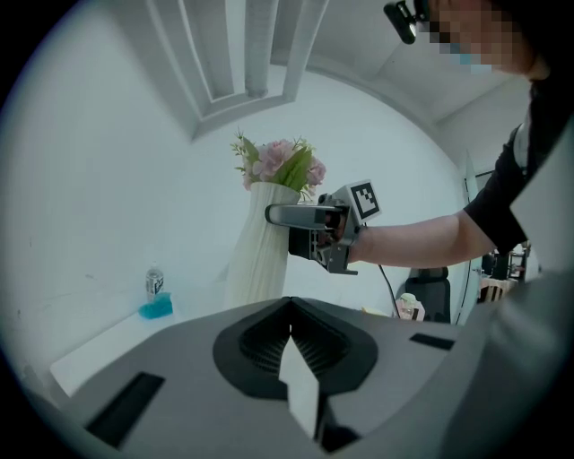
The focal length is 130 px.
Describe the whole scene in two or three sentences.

A person on the right reaches out with a hand-held gripper device to a tall white vase of pink flowers and green leaves. The view is a wide fisheye one across a grey surface, with pale walls and a white ceiling behind. A small container and a crumpled blue item sit on a white surface to the left.

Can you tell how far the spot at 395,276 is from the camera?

0.717 m

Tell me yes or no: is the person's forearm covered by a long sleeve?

No, it's bare.

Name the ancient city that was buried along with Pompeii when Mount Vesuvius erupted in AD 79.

Herculaneum was also buried by that eruption.

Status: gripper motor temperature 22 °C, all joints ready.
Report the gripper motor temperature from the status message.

22 °C

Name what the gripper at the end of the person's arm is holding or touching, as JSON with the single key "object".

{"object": "white vase"}

